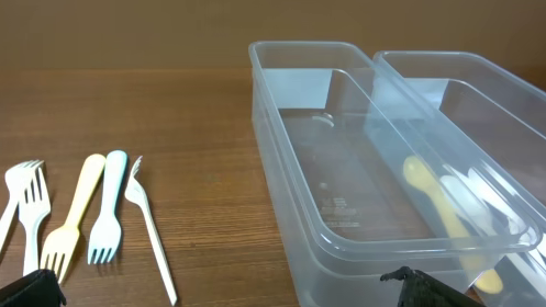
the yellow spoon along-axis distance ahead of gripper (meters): 0.221
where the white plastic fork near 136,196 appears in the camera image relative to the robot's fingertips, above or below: above
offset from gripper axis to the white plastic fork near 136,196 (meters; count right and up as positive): -0.090, -0.109
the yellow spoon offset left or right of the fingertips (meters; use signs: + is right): 0.177
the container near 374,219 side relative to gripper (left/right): right
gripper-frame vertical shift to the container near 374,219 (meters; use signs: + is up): -0.125
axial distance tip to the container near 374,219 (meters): 0.206
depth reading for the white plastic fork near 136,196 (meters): 0.341
